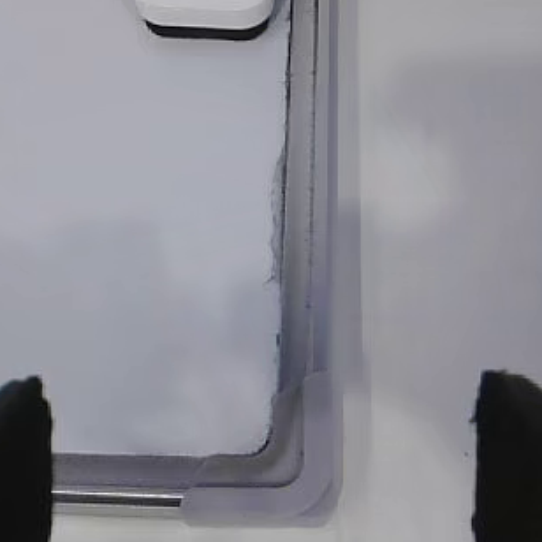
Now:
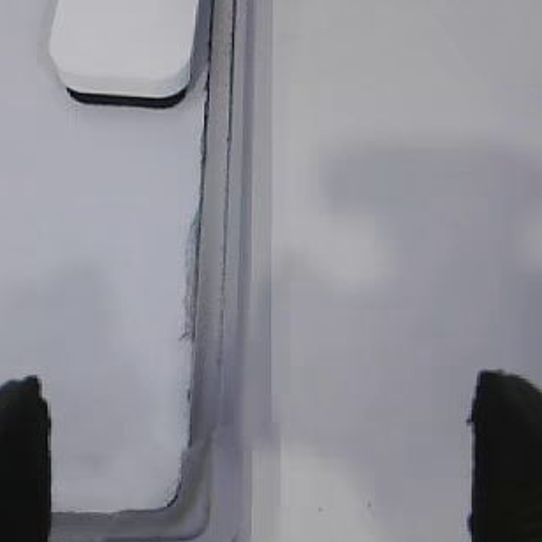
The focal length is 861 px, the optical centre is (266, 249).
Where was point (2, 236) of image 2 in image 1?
[85, 177]
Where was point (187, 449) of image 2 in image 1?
[277, 394]
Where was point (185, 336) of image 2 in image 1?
[272, 280]
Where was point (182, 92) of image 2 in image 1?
[264, 23]
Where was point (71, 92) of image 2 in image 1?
[148, 24]
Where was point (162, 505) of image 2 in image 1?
[254, 451]
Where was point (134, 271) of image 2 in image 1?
[219, 213]
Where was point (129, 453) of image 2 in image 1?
[219, 397]
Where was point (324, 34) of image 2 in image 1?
out of view
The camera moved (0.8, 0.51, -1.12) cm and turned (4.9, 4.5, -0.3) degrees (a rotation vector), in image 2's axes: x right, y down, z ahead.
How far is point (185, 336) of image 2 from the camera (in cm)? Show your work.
Same point in image 1: (272, 280)
Lens distortion: small
Without the rotation = (272, 280) rotated by (-4.9, -4.5, 0.3) degrees = (204, 354)
Disparity in x = 204 - 185 = 19 px
Pixels from centre = 204 - 266 = -62 px
Depth = (focal length * move right - pixels from centre * move ahead) / disparity = (861 * 0.8 - (-62) * (-1.12)) / 19 = (688.8 - 69.44) / 19 = 619.36 / 19 = 32.6 cm
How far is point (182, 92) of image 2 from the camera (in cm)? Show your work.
Same point in image 1: (264, 23)
Lens distortion: small
Without the rotation = (264, 23) rotated by (-4.9, -4.5, 0.3) degrees = (198, 99)
Disparity in x = 198 - 182 = 16 px
Pixels from centre = 198 - 266 = -68 px
Depth = (focal length * move right - pixels from centre * move ahead) / disparity = (861 * 0.8 - (-68) * (-1.12)) / 16 = (688.8 - 76.16) / 16 = 612.64 / 16 = 38.3 cm
